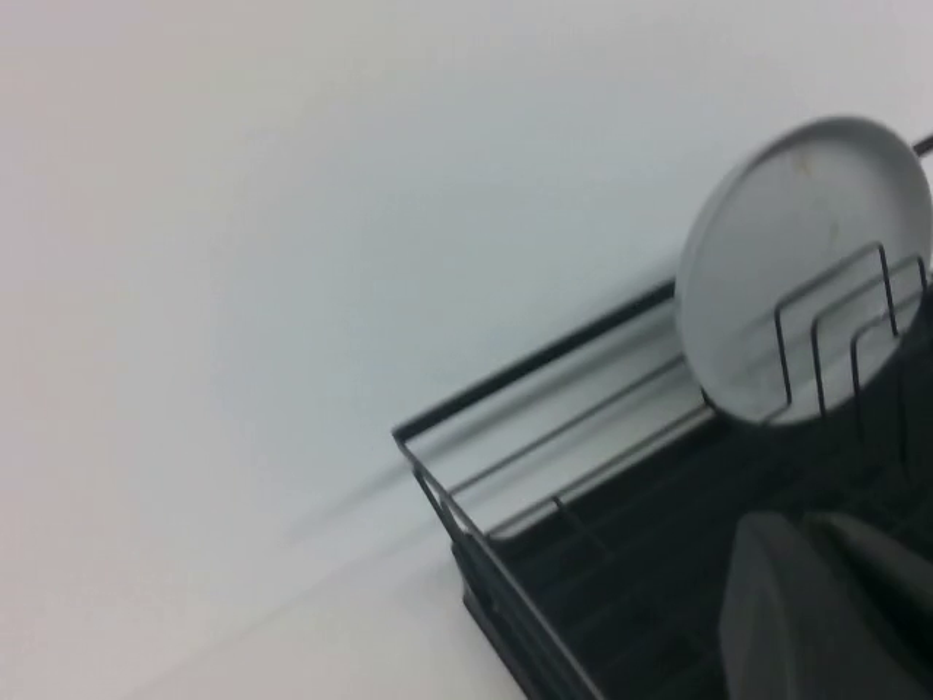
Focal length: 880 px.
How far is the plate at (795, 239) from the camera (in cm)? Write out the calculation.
Physical size ≈ 18.0 cm
Opposite edges: (764, 420), (840, 117)
Size in pixels = √((840 − 764)² + (420 − 117)²) = 312 px
Distance = focal length × physical size ÷ size in pixels = 880 × 18.0 ÷ 312 = 50.8 cm
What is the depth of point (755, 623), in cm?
10.1
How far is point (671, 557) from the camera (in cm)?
49.6
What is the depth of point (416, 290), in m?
0.536
